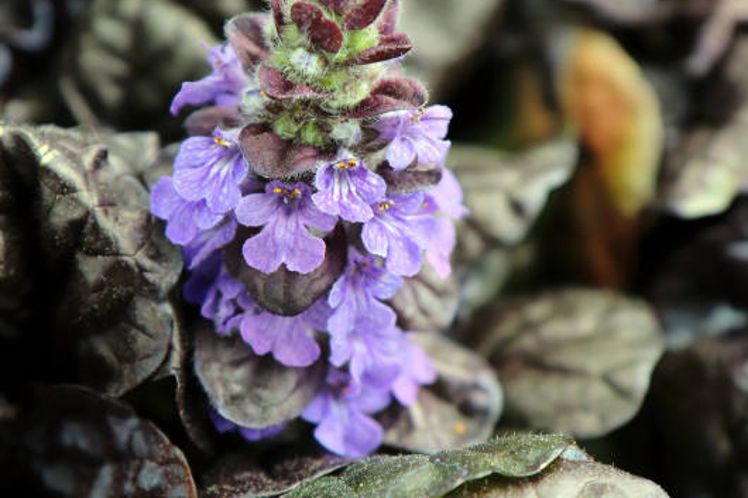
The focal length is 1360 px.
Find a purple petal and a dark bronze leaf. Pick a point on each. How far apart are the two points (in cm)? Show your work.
Purple petal: at (280, 337), depth: about 15.7 cm
Dark bronze leaf: at (572, 357), depth: about 19.3 cm
Difference across the image: about 3.8 cm
Depth difference = 19.3 - 15.7 = 3.6 cm
Distance = sqrt(difference across the image^2 + depth difference^2) = sqrt(3.8^2 + 3.6^2) = 5.2 cm
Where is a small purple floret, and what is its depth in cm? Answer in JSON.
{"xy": [284, 229], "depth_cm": 14.9}
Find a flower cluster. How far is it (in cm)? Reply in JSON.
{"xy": [316, 191], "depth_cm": 15.3}
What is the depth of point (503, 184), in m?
0.201
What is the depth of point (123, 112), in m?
0.202
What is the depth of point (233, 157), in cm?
15.2
